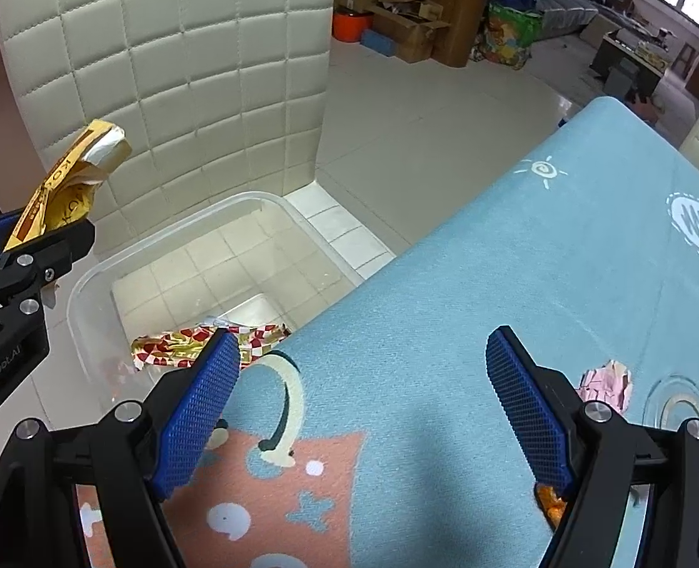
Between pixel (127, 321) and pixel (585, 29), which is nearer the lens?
pixel (127, 321)
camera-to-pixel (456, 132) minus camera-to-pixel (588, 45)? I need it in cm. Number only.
-128.2
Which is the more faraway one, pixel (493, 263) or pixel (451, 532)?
pixel (493, 263)
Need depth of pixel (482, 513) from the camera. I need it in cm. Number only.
13.9
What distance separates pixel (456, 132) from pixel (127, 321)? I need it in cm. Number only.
150.5
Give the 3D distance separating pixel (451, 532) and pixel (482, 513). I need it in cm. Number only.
1.6
